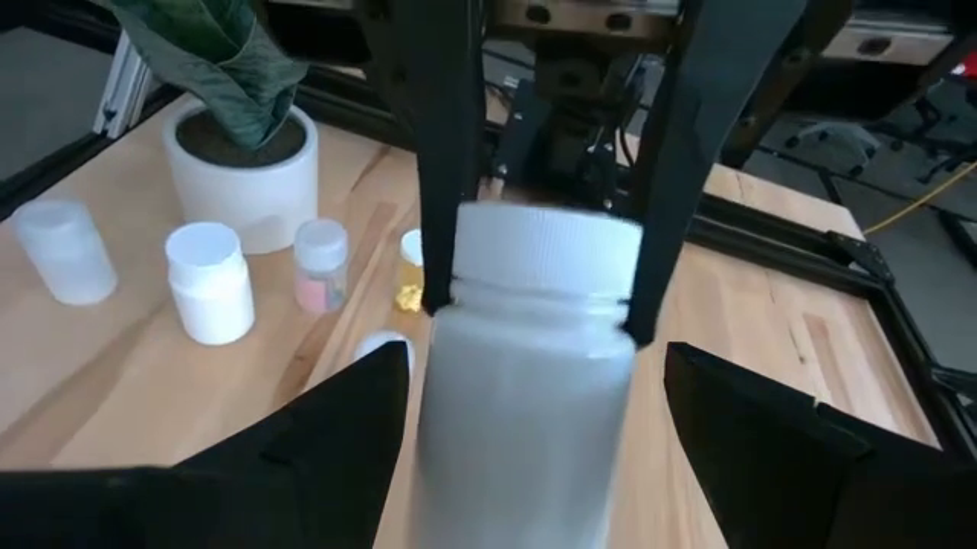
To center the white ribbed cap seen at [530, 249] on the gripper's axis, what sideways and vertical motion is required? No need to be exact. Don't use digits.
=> five millimetres to the left, then thirty millimetres up
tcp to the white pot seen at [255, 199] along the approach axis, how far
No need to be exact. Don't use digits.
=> two hundred twenty-two millimetres
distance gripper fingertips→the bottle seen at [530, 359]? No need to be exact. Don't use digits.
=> twenty-seven millimetres
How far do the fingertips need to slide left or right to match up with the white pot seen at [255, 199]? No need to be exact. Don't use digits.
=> one hundred seventy millimetres to the left
